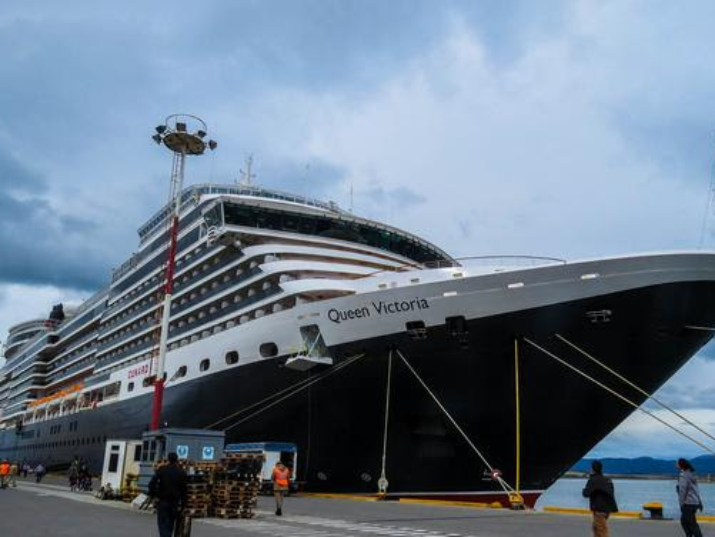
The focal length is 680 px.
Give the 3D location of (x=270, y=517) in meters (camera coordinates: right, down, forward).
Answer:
(-1.94, 5.55, 15.22)

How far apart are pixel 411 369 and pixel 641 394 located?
262 inches

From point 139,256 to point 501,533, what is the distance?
3597 cm

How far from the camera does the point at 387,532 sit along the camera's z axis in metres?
11.7

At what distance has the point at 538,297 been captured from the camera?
18.6 meters

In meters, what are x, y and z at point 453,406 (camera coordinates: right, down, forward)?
(2.77, 3.99, 19.65)

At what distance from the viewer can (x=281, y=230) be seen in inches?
1093

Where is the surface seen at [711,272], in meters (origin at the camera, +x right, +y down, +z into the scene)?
(9.26, 0.09, 17.63)

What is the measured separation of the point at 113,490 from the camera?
21.3m

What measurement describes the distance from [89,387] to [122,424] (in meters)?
7.36

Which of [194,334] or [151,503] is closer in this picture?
[151,503]

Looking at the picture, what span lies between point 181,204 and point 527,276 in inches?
964

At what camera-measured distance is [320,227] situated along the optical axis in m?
28.0

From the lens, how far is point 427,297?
19651 millimetres

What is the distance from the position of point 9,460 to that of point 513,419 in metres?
53.0

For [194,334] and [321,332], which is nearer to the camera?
[321,332]

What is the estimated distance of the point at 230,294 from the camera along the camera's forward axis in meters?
26.6

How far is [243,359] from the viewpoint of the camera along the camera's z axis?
23.2m

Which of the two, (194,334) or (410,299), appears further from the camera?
(194,334)

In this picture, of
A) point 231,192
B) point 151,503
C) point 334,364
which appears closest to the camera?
point 151,503

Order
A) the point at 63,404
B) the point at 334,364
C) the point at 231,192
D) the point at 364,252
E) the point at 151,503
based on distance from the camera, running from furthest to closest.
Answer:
the point at 63,404, the point at 231,192, the point at 364,252, the point at 334,364, the point at 151,503

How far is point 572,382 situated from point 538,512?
4138 mm

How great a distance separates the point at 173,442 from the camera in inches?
703
